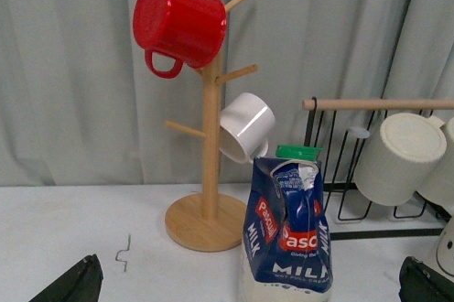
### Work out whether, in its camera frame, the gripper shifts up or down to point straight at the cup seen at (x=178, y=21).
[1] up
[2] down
[1]

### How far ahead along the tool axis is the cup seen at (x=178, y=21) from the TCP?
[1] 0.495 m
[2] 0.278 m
[2]

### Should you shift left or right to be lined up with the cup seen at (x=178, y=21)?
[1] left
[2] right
[1]

